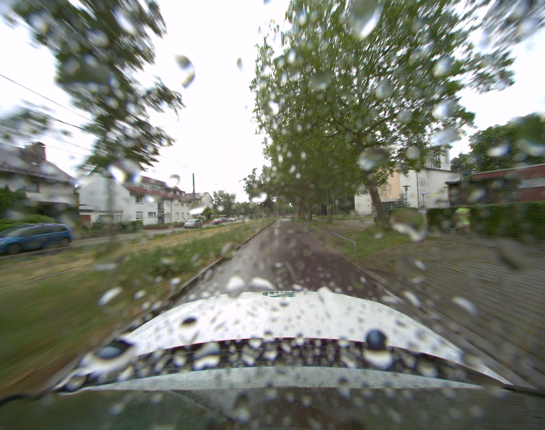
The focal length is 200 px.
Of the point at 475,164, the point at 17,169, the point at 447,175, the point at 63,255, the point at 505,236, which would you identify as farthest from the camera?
the point at 447,175

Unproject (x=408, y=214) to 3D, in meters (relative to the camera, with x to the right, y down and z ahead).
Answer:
(9.90, 0.04, 15.31)

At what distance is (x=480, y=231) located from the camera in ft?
32.2

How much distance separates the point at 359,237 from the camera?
10.6 m

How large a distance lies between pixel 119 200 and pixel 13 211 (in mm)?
17373

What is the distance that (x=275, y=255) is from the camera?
7.70m

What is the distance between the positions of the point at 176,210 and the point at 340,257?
47.3 m

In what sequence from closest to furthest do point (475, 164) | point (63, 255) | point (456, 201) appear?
point (63, 255) < point (456, 201) < point (475, 164)

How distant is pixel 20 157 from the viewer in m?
21.9

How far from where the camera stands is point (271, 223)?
3538 cm

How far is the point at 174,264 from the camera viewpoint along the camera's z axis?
5.15 meters

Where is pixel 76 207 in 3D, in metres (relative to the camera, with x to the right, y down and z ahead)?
(-23.75, -0.78, 24.28)

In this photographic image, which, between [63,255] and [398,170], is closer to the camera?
[63,255]

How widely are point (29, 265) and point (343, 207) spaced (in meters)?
76.0

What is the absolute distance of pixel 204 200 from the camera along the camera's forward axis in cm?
7827

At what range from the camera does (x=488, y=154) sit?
33.1 meters

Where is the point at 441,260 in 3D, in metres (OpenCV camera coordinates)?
(4.78, 1.32, 5.90)

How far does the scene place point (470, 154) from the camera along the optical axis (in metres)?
35.9

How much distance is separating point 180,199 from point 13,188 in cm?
2934

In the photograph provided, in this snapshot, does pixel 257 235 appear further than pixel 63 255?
Yes

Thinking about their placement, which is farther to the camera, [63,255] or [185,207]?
[185,207]

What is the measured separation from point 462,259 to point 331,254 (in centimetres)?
372

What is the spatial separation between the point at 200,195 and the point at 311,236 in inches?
2810
